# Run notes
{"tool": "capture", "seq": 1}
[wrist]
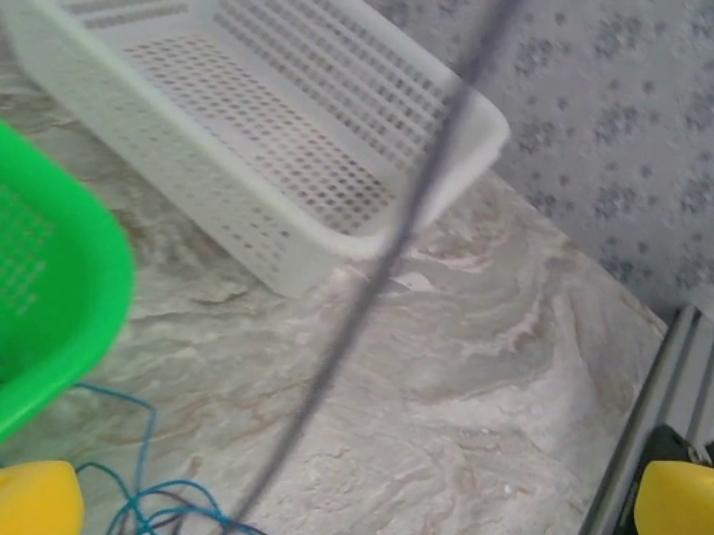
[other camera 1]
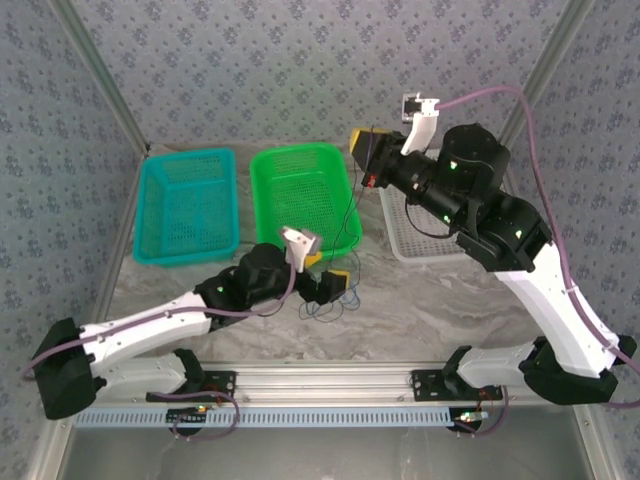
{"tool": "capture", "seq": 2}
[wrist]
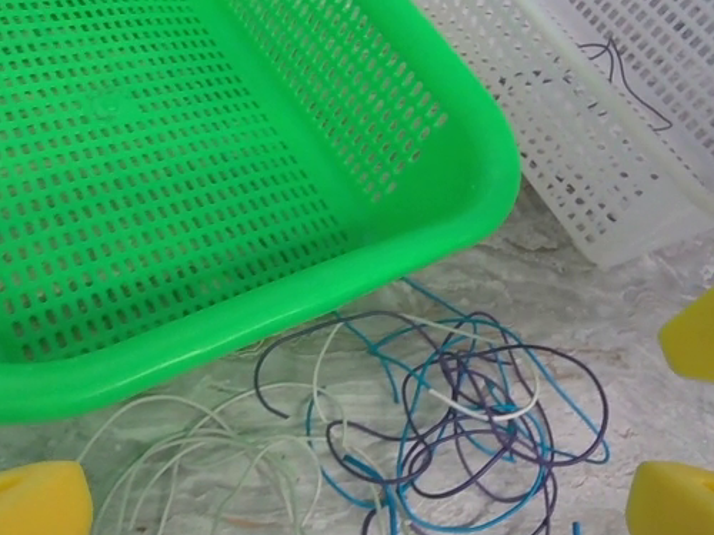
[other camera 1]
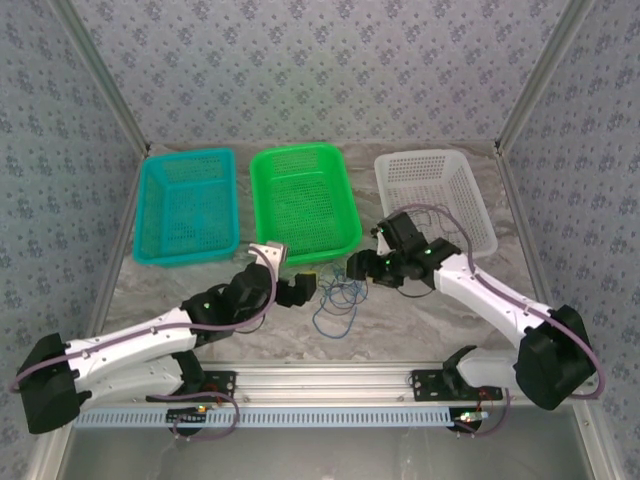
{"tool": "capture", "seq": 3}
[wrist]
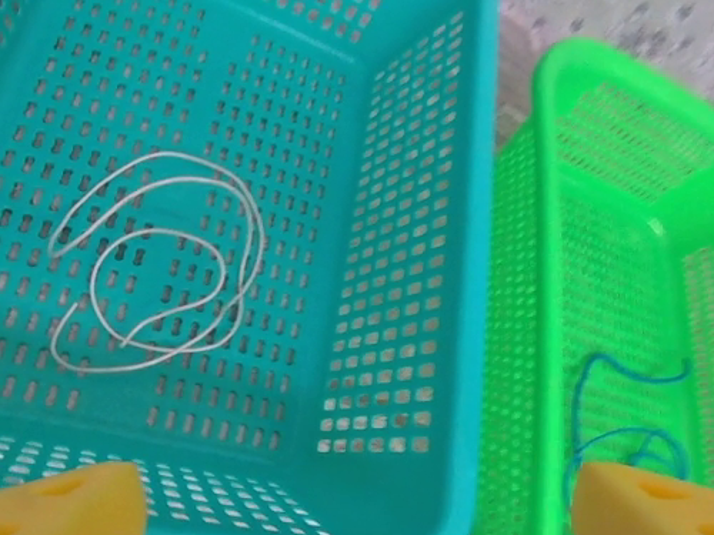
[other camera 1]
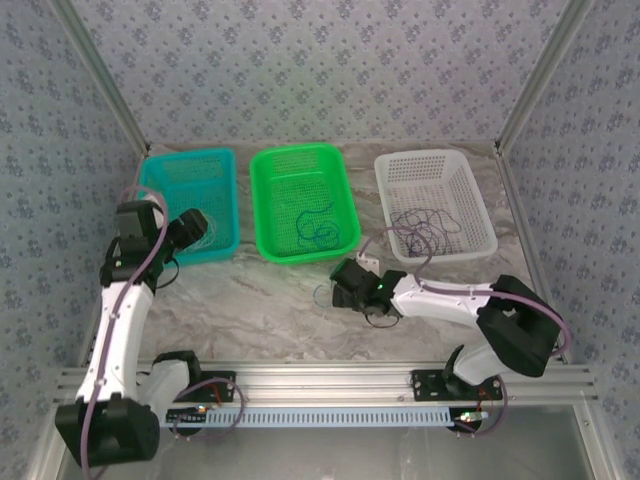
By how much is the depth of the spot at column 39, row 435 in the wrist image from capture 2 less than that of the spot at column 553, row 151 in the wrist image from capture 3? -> 9.5 centimeters
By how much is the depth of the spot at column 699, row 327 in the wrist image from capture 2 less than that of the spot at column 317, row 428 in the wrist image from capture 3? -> 13.4 centimeters
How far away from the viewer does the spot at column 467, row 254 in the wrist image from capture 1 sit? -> 50.9 centimeters
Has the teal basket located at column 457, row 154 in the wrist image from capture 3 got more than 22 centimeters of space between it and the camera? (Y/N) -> Y
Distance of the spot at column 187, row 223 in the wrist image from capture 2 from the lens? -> 28.5 centimeters
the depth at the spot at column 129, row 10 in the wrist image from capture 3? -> 32.9 centimeters
